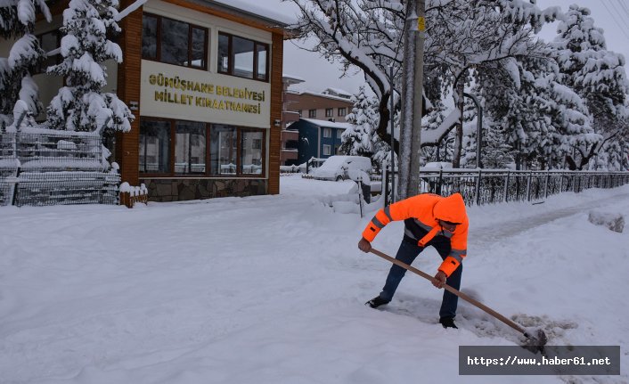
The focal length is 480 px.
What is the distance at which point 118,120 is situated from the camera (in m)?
12.5

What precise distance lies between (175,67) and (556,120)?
21678mm

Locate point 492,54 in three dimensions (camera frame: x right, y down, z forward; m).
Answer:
(4.99, -3.85, 13.48)

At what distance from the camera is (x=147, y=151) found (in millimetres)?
14594

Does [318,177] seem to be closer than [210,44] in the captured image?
No

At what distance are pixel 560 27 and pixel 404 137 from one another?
29.6m

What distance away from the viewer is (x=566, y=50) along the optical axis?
31906mm

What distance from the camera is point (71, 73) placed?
488 inches

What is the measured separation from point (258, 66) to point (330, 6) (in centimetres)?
643

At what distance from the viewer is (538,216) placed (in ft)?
47.8

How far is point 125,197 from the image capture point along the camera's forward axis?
1185cm

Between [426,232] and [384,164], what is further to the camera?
[384,164]

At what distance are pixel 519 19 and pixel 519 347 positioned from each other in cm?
1541

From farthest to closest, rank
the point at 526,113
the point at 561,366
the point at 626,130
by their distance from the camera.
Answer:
the point at 626,130
the point at 526,113
the point at 561,366

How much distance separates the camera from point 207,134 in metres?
16.0

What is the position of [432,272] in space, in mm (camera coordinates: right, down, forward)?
(1796, 1220, 7305)

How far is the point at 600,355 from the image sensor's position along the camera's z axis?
15.3 ft

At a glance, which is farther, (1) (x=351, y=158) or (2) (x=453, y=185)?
(1) (x=351, y=158)

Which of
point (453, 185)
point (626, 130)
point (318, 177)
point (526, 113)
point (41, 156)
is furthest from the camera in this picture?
point (626, 130)

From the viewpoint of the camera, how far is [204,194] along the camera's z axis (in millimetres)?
15898

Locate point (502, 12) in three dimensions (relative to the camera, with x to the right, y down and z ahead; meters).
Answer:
(6.62, -6.32, 16.86)

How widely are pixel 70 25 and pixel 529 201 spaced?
1599 centimetres

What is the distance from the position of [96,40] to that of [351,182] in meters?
17.9
